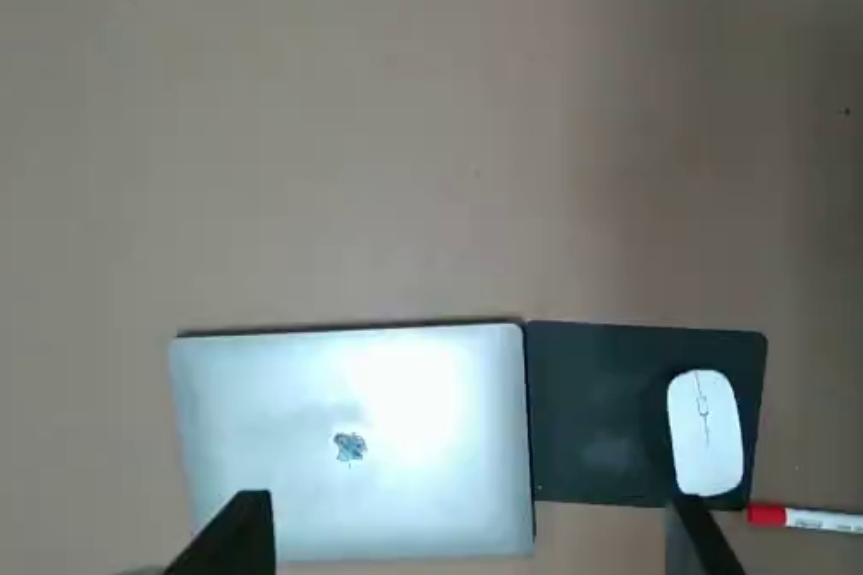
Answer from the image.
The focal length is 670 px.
From the image, the width of the laptop is estimated at 0.207m.
Along its longest axis, the laptop measures 0.302m.
